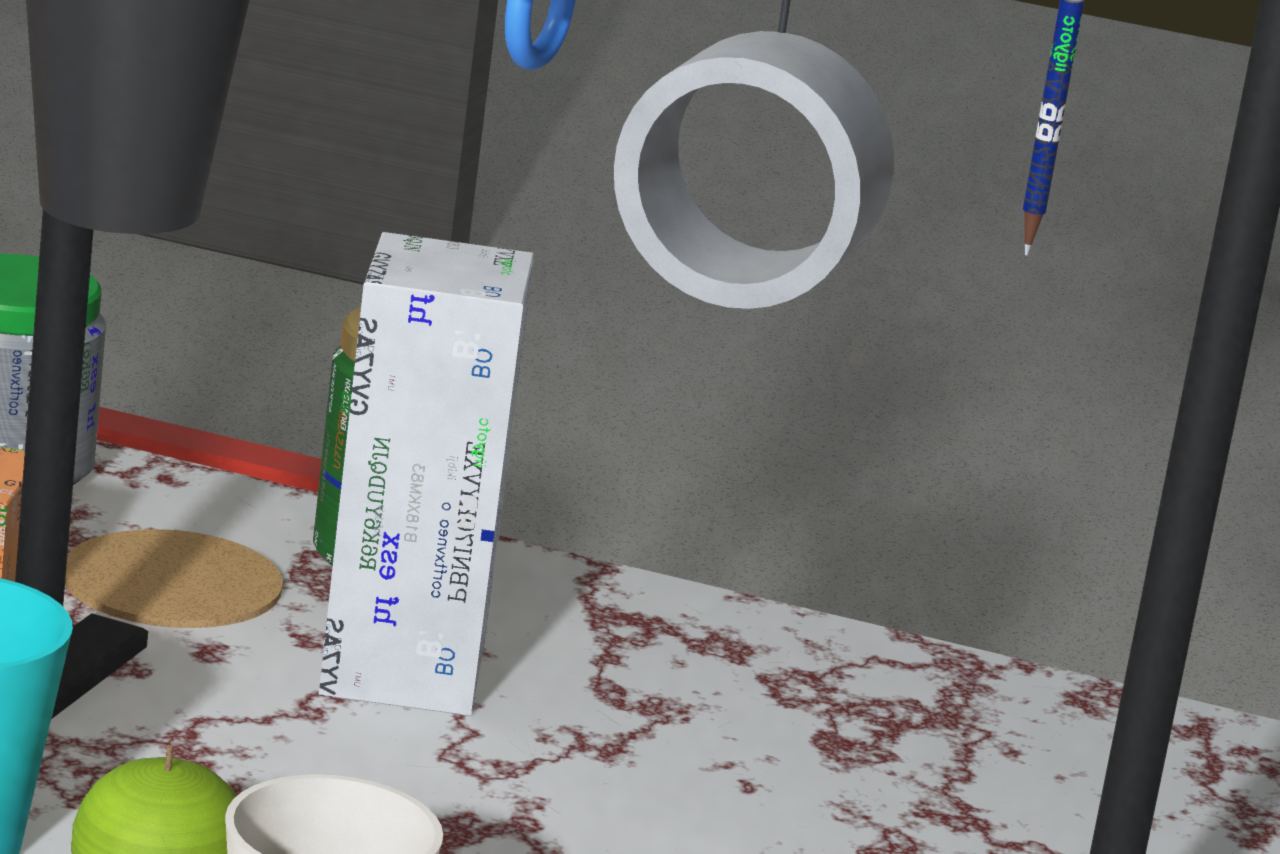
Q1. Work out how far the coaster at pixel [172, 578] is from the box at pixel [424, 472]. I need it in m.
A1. About 0.19 m

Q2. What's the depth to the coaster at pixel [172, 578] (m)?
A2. About 1.66 m

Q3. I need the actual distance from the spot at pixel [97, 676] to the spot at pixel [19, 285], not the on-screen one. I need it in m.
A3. About 0.26 m

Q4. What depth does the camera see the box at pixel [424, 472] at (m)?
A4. About 1.53 m

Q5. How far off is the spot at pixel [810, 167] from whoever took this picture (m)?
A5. About 4.74 m

